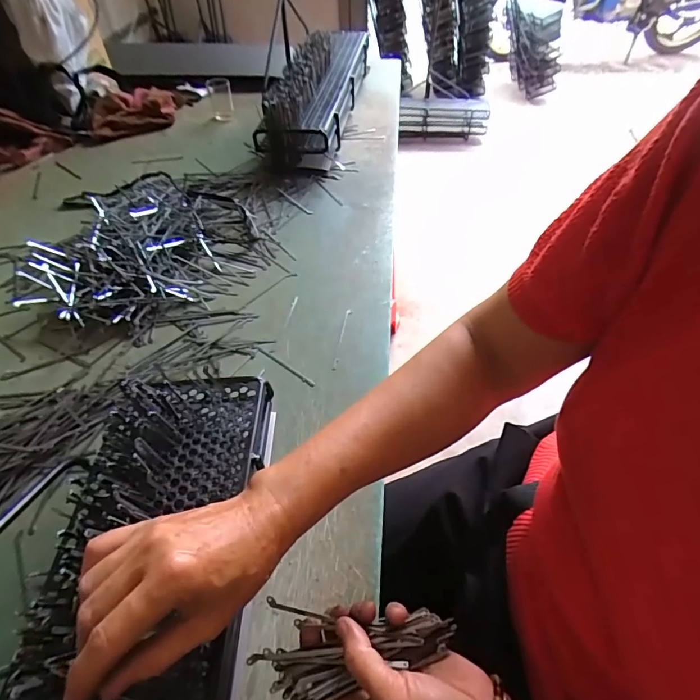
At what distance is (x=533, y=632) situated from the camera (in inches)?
13.48

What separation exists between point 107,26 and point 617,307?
7.532ft

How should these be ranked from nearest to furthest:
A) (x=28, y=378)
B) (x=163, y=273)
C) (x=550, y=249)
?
(x=550, y=249) → (x=28, y=378) → (x=163, y=273)

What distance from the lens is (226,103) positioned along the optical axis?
1.153m

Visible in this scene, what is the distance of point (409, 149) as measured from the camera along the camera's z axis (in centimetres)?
221.9

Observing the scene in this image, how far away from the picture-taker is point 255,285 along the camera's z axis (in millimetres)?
673

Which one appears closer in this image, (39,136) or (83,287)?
(83,287)

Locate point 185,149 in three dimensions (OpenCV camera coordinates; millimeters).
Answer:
(-388, -473, 1020)

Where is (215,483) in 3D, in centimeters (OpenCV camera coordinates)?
(-11.6, 11.6, 37.2)

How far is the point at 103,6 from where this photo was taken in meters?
1.692

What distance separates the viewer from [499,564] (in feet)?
1.332

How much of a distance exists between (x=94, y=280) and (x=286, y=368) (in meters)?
0.321

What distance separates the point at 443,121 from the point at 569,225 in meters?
2.396

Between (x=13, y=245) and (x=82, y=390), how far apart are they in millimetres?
409

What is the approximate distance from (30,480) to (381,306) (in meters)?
0.474

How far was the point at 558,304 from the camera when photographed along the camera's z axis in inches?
10.87

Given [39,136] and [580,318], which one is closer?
[580,318]

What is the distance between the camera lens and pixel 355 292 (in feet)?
2.143

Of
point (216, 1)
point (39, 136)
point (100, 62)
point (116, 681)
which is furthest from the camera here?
point (216, 1)

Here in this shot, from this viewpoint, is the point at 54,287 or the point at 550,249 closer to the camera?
the point at 550,249

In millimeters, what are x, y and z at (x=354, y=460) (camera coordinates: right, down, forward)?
(3, 77, 300)

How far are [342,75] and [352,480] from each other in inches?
42.33

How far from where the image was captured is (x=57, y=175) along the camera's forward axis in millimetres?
923
